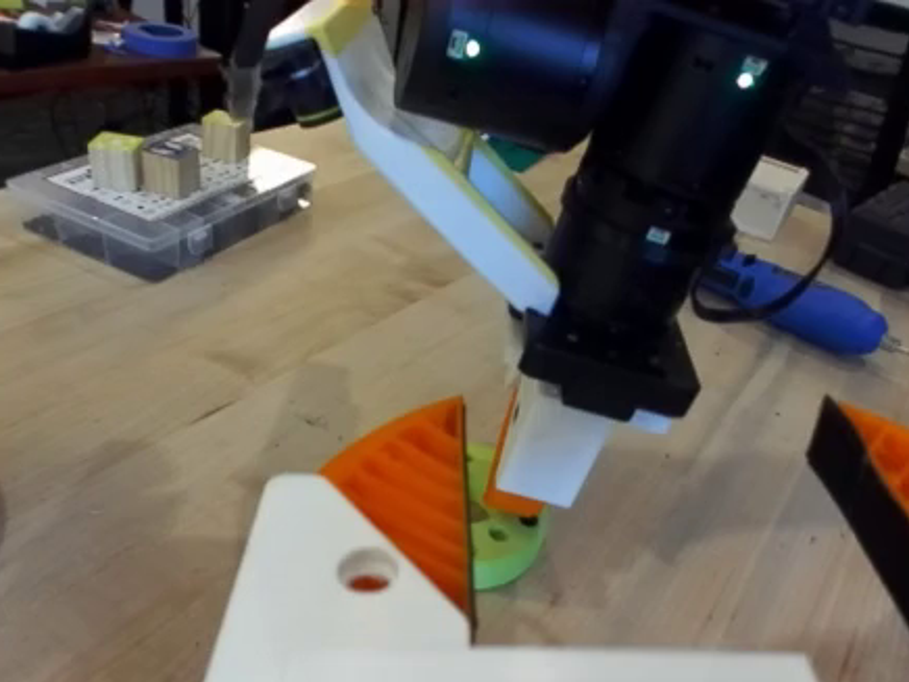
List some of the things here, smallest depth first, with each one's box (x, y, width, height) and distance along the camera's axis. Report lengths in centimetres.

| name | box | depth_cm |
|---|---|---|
| green object | [467, 444, 81, 146] | 34.7 |
| white plastic box | [6, 125, 309, 157] | 51.2 |
| wooden block | [88, 131, 56, 61] | 52.3 |
| wooden block | [142, 142, 58, 56] | 52.8 |
| blue electric screwdriver | [701, 252, 208, 105] | 58.2 |
| wooden block | [202, 111, 50, 52] | 59.3 |
| white plastic box | [732, 156, 77, 86] | 77.0 |
| blue tape roll | [121, 23, 77, 35] | 130.1 |

